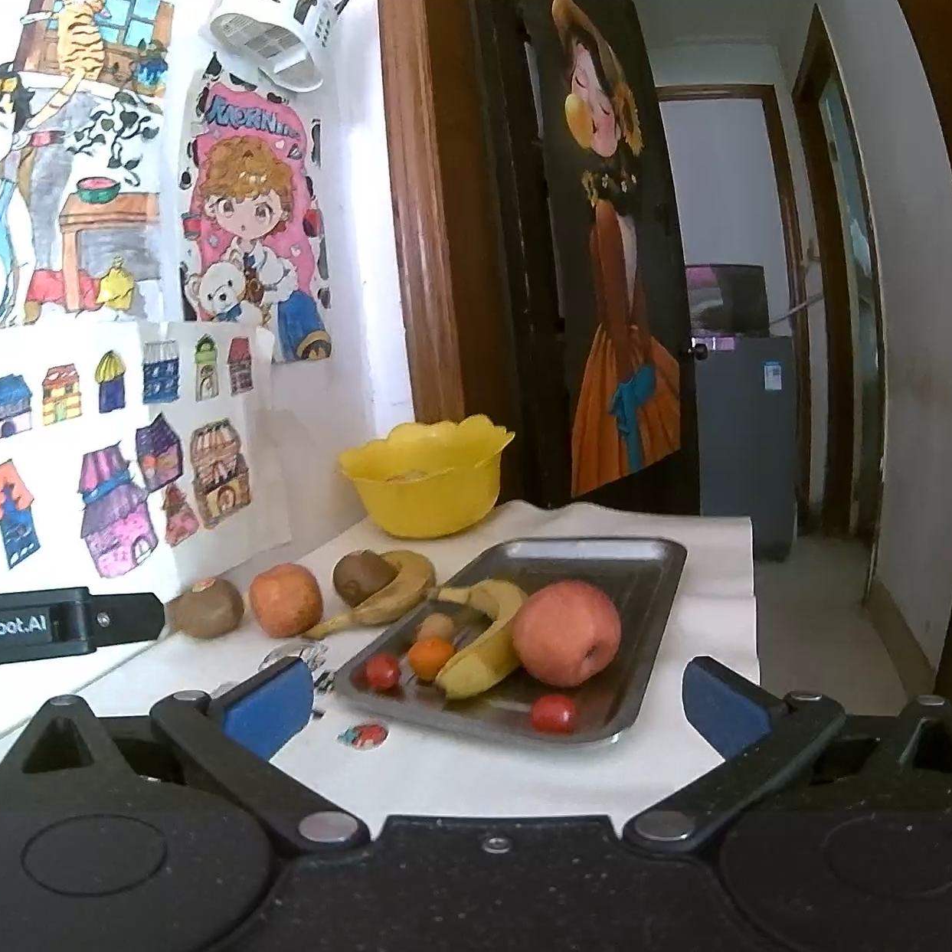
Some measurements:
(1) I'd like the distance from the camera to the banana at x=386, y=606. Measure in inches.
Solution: 18.2 in
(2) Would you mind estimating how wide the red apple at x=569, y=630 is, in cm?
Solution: 6.6 cm
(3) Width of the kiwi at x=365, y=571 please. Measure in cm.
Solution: 5.2 cm
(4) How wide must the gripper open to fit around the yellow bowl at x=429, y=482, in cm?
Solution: 16.6 cm
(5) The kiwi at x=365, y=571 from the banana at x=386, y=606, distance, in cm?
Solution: 4.7 cm
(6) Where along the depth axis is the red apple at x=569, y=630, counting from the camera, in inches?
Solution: 13.2 in
